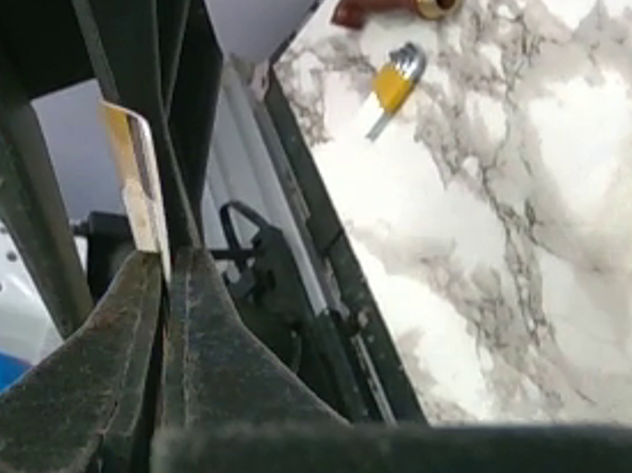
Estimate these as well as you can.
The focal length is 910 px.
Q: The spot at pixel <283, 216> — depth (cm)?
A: 60.8 cm
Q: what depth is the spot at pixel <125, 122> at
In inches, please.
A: 6.5 in
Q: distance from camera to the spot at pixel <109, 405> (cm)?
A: 8.3 cm
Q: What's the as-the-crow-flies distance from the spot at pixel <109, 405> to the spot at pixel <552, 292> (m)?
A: 0.359 m
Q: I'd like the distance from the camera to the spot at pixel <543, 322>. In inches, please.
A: 16.5 in
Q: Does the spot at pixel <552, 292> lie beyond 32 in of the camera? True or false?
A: False
